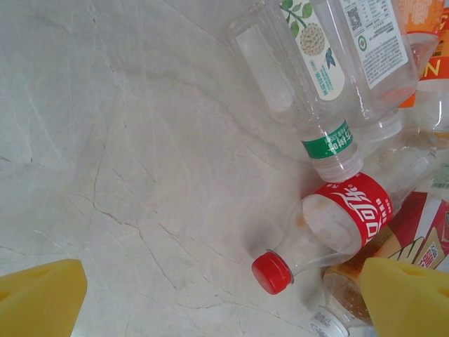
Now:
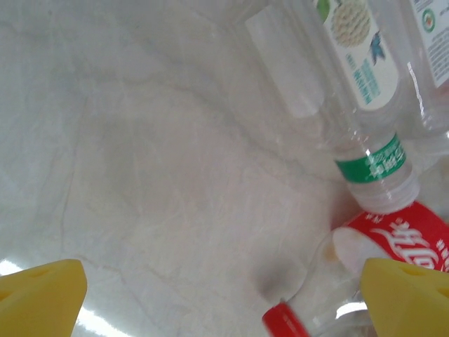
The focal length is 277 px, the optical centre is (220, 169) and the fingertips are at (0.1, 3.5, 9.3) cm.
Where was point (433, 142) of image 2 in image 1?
[372, 131]
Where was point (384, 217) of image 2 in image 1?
[339, 184]
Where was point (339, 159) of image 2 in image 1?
[305, 140]
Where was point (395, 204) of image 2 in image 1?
[346, 174]
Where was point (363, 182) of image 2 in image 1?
[323, 157]
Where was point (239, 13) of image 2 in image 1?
[233, 30]
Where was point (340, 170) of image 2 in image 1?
[306, 149]
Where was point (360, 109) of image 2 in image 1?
[320, 99]
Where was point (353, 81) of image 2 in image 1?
[315, 78]
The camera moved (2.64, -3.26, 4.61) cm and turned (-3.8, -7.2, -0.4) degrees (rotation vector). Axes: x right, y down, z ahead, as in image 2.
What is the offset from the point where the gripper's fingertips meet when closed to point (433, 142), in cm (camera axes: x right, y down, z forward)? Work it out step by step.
Same point in image 1: (372, 131)
Lens distortion: small
Without the rotation = (372, 131) rotated by (3.8, 7.2, 0.4) degrees = (424, 109)
Parallax in y = 109 - 142 = -33 px
Pixels from centre = 109 - 169 = -60 px
Depth = (focal length * move down - pixels from centre * move ahead) / parallax = (277 * (-3.26) - (-60) * 4.61) / (-33) = (-903.02 - (-276.6)) / (-33) = -626.42 / (-33) = 19.0 cm
Right of the camera ~ 14.9 cm
Down from the camera ~ -1.8 cm
From the fingertips = (right, down, depth) - fingertips = (14.9, -1.8, 19.0) - (0.1, 3.5, 9.3) = (14.8, -5.3, 9.7) cm
Is that point where the fingertips would close? no
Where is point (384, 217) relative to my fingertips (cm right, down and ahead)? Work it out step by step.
Same point in image 1: (339, 184)
Lens distortion: small
Without the rotation = (339, 184) rotated by (3.8, 7.2, 0.4) degrees = (383, 167)
Parallax in y = 167 - 217 = -50 px
Pixels from centre = 167 - 169 = -2 px
Depth = (focal length * move down - pixels from centre * move ahead) / parallax = (277 * (-3.26) - (-2) * 4.61) / (-50) = (-903.02 - (-9.22)) / (-50) = -893.8 / (-50) = 17.9 cm
Right of the camera = (x - centre x) * depth / focal length = (384 - 220) * 17.9 / 277 = 10.6 cm
Down from the camera = (y - centre y) * depth / focal length = (217 - 169) * 17.9 / 277 = 3.1 cm
From the fingertips = (right, down, depth) - fingertips = (10.6, 3.1, 17.9) - (0.1, 3.5, 9.3) = (10.5, -0.4, 8.6) cm
Is that point where the fingertips would close? no
